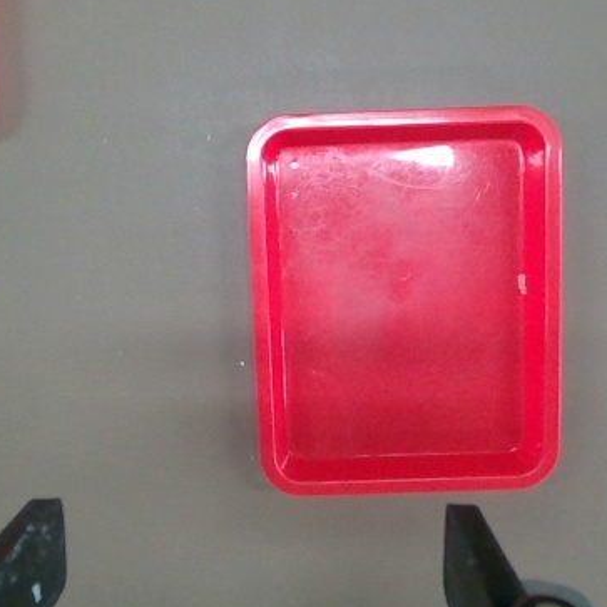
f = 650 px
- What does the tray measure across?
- 0.268 meters.
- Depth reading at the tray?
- 0.584 meters.
